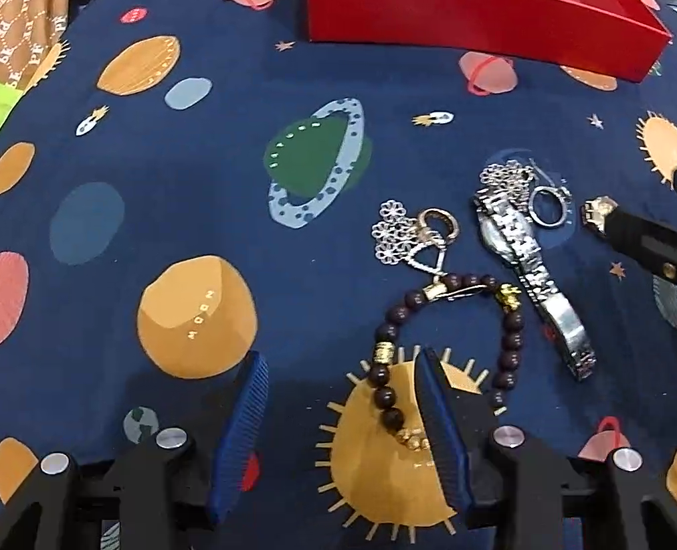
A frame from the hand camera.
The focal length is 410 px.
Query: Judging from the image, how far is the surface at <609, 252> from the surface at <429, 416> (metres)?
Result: 0.133
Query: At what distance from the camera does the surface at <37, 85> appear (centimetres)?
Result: 19.6
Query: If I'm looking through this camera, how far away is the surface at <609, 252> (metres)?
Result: 0.167
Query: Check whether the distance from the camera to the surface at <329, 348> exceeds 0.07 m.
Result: Yes.
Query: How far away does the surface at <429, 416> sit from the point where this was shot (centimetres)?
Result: 10.2
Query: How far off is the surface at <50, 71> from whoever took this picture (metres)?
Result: 0.201
